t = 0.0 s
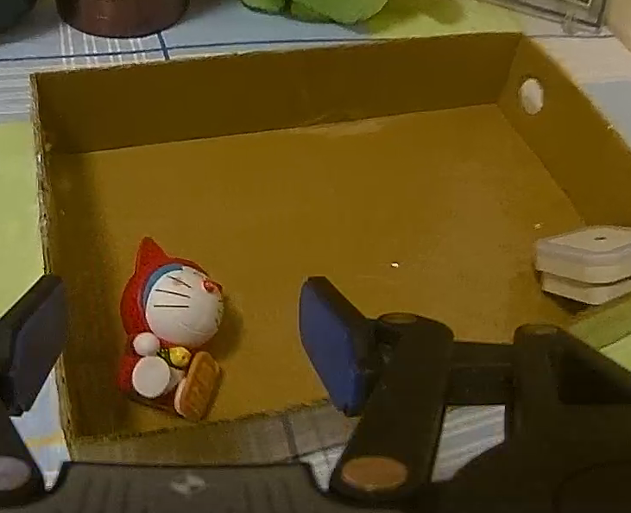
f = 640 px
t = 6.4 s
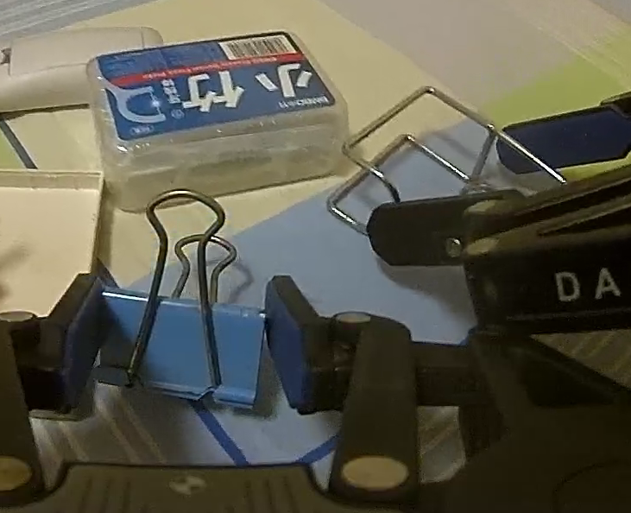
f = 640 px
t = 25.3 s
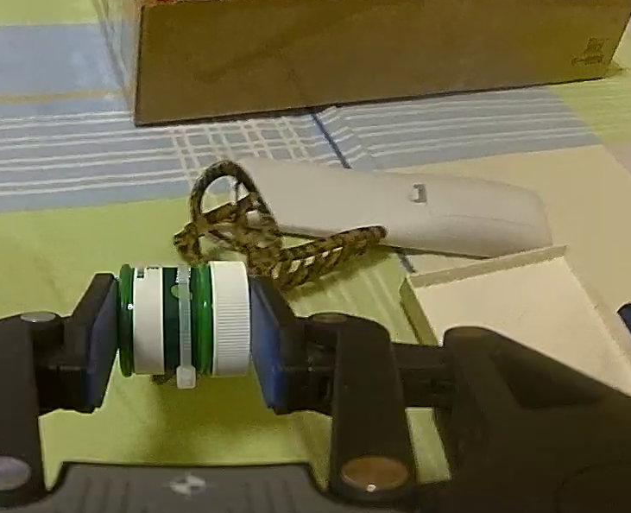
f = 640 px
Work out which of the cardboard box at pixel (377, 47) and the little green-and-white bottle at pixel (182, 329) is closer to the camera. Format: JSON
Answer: {"value": "little green-and-white bottle"}
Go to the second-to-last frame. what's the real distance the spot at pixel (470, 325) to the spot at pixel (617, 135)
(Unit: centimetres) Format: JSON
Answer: {"value_cm": 8.0}
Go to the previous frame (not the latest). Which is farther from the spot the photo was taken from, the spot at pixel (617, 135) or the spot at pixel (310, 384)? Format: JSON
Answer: {"value": "spot at pixel (617, 135)"}
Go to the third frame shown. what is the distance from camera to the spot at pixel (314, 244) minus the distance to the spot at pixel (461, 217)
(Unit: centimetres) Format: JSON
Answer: {"value_cm": -4.3}
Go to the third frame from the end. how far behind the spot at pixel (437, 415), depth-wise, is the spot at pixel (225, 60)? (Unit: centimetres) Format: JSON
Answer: {"value_cm": 27.0}
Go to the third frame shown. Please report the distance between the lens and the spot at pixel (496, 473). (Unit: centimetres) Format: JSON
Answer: {"value_cm": 6.7}
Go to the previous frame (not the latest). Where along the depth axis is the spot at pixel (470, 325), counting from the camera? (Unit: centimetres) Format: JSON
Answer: {"value_cm": 20.3}
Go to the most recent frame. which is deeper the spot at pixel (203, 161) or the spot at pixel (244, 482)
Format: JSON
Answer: {"value": "spot at pixel (203, 161)"}
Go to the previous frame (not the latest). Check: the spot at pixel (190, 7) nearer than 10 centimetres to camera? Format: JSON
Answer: {"value": false}
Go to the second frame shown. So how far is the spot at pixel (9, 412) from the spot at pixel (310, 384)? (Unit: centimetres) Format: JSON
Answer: {"value_cm": 5.0}
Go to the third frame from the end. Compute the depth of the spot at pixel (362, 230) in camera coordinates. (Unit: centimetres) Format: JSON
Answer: {"value_cm": 37.0}
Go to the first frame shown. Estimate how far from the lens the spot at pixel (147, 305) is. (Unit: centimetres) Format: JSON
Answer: {"value_cm": 26.3}
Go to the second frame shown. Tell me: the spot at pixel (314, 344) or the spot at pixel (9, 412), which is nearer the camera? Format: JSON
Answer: {"value": "spot at pixel (9, 412)"}
